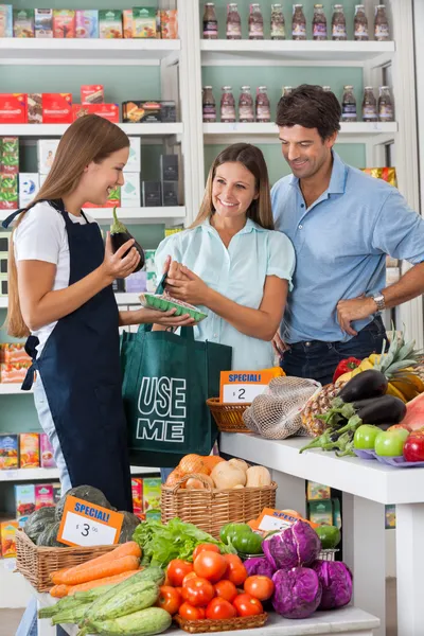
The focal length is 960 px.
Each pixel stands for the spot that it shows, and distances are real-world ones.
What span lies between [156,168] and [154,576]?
343cm

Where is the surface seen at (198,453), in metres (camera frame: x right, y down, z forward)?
(-0.04, 0.38, 2.71)

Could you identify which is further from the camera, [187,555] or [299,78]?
[299,78]

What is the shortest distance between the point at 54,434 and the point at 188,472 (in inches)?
15.8

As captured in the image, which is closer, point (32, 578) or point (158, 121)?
point (32, 578)

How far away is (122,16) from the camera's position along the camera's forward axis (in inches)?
182

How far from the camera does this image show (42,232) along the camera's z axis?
2422 millimetres

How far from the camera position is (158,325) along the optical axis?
2.85m

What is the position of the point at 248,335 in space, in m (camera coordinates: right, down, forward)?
(0.11, 0.05, 2.77)

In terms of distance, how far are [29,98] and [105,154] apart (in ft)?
6.82

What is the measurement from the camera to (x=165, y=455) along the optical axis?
2.70m

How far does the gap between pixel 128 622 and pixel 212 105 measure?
3.45m

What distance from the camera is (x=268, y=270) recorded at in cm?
282

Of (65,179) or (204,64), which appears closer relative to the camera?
(65,179)

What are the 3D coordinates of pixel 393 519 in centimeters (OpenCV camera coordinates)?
(92, 102, 487)

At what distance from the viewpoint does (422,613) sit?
1.85 meters

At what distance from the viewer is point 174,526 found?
1.88m

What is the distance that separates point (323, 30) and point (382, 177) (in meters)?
0.79

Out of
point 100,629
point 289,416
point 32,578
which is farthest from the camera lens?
point 289,416

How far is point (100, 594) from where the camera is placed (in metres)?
1.75

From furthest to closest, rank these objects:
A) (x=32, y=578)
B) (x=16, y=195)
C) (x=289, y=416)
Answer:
(x=16, y=195) → (x=289, y=416) → (x=32, y=578)

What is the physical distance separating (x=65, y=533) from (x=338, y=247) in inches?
53.9

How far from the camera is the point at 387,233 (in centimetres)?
298
